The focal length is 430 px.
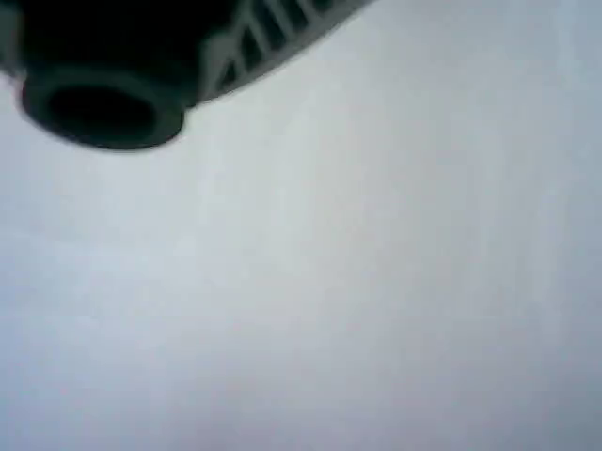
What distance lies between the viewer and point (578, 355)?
237mm

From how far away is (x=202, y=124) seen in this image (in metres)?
0.217

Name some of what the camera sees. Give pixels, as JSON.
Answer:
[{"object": "black cylindrical sleeve", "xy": [103, 108]}]

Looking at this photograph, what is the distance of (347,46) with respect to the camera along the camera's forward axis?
20.6 centimetres

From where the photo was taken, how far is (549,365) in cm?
23.9
